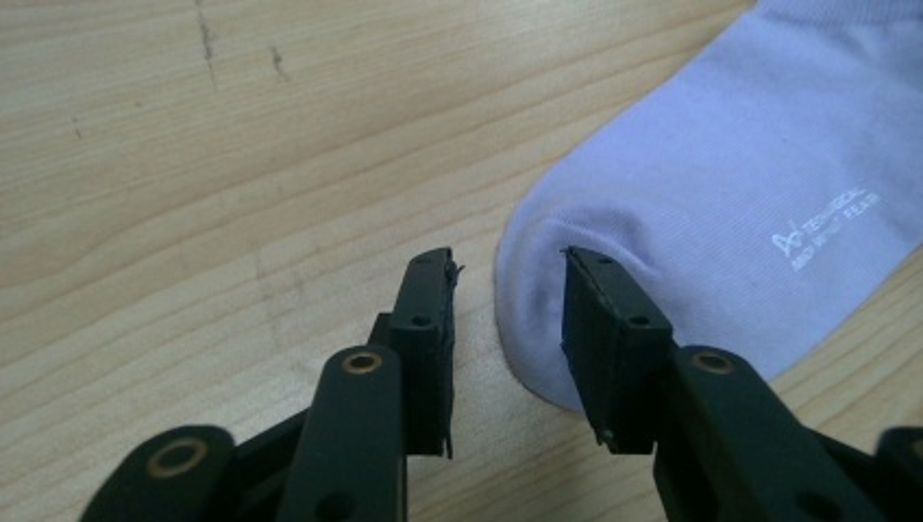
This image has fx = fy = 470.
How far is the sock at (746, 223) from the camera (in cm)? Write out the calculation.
Real size ≈ 8.3 cm
Edges: (646, 97), (831, 329)
Size in the image = √((831 − 646)² + (329 − 97)²) = 297 px
Depth = focal length × real size / size in the image = 470 × 8.3 / 297 = 13.1 cm
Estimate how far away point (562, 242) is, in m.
0.106
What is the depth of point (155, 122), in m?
0.145
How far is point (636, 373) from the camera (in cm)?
7.3
